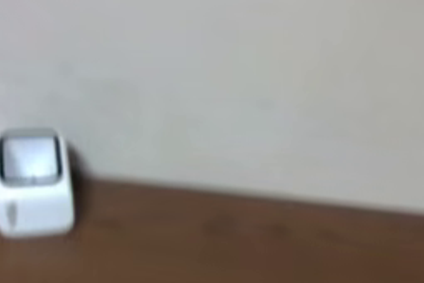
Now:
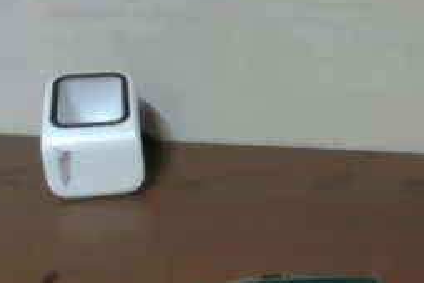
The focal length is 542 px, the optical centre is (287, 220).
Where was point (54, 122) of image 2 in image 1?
[2, 176]
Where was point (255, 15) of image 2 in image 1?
[163, 96]
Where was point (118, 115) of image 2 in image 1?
[53, 172]
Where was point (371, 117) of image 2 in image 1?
[249, 171]
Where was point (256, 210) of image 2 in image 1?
[159, 251]
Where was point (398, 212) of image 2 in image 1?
[260, 255]
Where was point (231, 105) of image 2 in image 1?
[142, 155]
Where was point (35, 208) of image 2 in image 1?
out of view
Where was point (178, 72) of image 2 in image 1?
[100, 128]
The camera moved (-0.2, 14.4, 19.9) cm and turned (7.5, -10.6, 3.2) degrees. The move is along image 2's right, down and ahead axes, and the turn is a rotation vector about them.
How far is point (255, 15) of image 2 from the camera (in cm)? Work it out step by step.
In image 1: (163, 96)
Lens distortion: small
Without the rotation = (163, 96) rotated by (-7.5, 10.6, -3.2) degrees = (262, 175)
Shift in y = 175 - 15 = 160 px
Pixels from centre = 175 - 220 = -45 px
Depth = (focal length * move down - pixels from centre * move ahead) / shift = (542 * 14.4 - (-45) * 19.9) / 160 = (7804.8 - (-895.5)) / 160 = 8700.3 / 160 = 54.4 cm
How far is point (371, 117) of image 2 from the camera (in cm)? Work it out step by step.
In image 1: (249, 171)
Lens distortion: small
Without the rotation = (249, 171) rotated by (-7.5, 10.6, -3.2) degrees = (349, 242)
Shift in y = 242 - 117 = 125 px
Pixels from centre = 242 - 220 = 22 px
Depth = (focal length * move down - pixels from centre * move ahead) / shift = (542 * 14.4 - 22 * 19.9) / 125 = (7804.8 - 437.8) / 125 = 7367 / 125 = 58.9 cm
